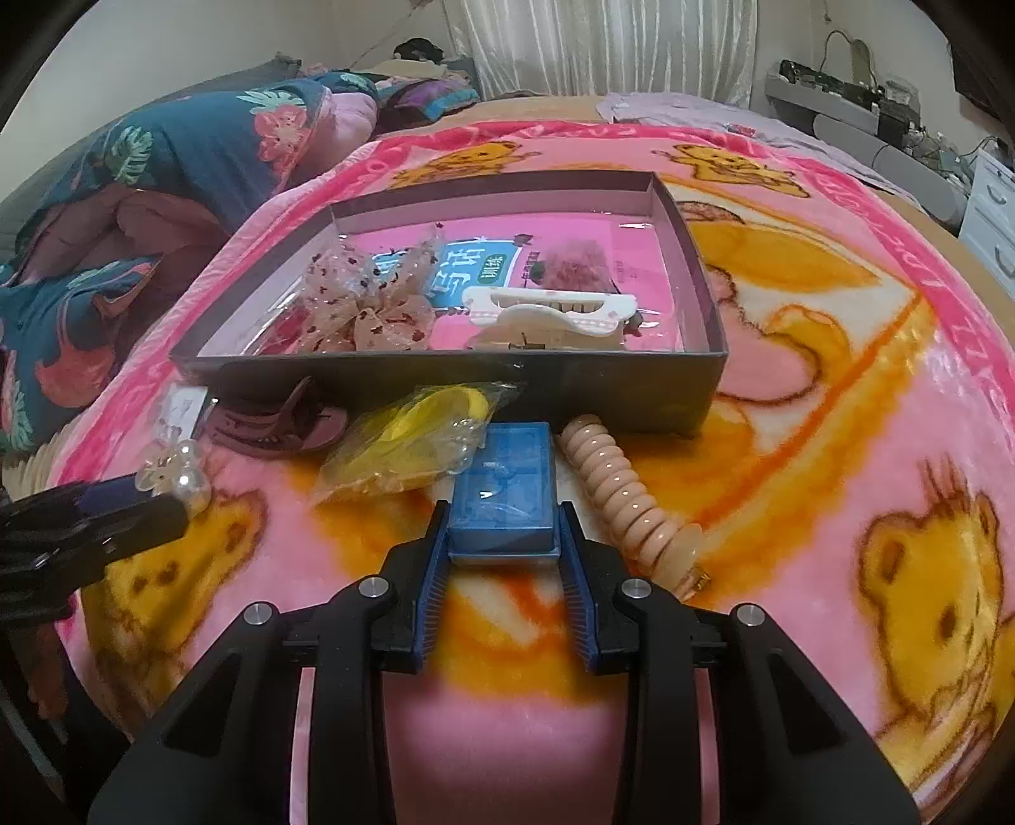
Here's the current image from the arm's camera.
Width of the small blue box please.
3.0 cm
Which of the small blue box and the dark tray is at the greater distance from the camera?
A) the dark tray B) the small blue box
A) the dark tray
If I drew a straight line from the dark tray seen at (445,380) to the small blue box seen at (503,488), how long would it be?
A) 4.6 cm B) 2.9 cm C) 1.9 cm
A) 4.6 cm
